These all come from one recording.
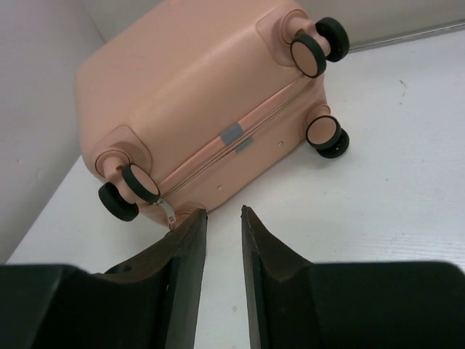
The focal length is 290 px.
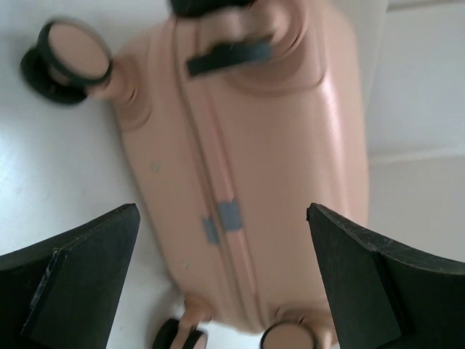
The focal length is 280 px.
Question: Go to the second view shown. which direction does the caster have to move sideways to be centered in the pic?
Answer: Right.

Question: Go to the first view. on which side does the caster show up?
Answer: Left.

